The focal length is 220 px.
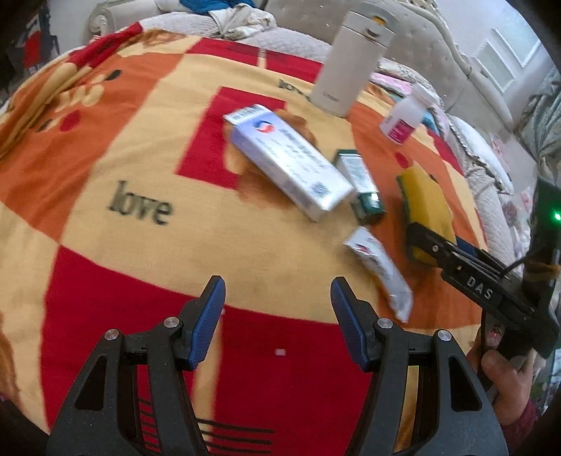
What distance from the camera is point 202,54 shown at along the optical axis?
25.6 centimetres

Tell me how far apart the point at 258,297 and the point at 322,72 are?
0.271 meters

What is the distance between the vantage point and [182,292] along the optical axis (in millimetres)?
122

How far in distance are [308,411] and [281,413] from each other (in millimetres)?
19

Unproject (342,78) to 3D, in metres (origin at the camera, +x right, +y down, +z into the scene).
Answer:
(0.081, -0.187, 0.213)

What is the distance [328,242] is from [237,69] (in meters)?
0.275

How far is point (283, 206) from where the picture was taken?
17.1 cm

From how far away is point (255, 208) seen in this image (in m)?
0.163

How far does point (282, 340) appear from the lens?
4.97 inches

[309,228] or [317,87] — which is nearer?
[309,228]

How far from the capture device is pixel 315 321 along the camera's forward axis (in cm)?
13.8

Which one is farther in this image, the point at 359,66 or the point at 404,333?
the point at 359,66

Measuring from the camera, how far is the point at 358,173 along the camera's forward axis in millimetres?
185

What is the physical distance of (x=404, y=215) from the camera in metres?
0.212

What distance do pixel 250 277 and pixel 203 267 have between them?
0.103 ft

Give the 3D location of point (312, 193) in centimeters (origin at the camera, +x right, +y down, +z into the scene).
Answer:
(2.6, -2.7, 16.0)

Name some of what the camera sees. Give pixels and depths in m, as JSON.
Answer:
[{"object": "green box", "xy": [361, 186], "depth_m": 0.179}, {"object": "white box", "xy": [291, 161], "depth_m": 0.168}, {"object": "white sachet", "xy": [380, 270], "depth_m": 0.155}, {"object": "sponge", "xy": [426, 200], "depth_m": 0.166}, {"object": "patterned blanket", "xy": [147, 253], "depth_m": 0.126}]

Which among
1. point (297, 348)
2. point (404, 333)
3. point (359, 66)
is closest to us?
point (404, 333)
